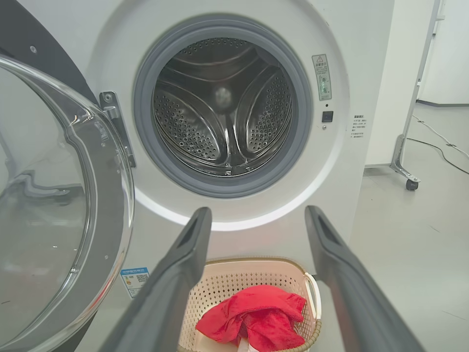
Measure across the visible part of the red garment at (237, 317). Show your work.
Real span ≈ 19.1 cm
Endpoints: (202, 317), (303, 319)
Apparent span = sqrt((303 - 202)^2 + (319 - 317)^2) = 101 px
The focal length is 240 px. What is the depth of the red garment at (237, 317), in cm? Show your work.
Depth = focal length * real span / apparent span = 240 * 19.1 / 101 = 45.4 cm
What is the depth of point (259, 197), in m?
0.523
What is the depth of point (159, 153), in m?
0.452
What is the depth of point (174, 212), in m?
0.509
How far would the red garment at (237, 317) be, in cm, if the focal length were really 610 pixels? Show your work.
Depth = focal length * real span / apparent span = 610 * 19.1 / 101 = 115.4 cm
